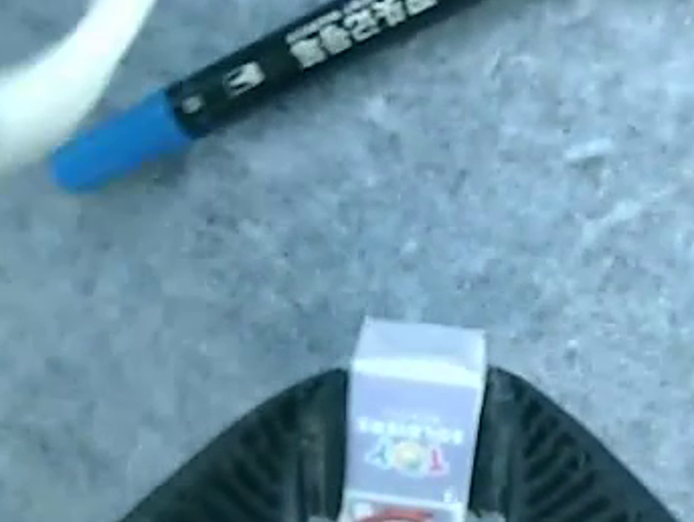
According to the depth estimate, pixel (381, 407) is 116 millimetres from the camera.
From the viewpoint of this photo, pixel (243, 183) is 172 millimetres away.
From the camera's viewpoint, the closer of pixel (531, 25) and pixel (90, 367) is pixel (531, 25).
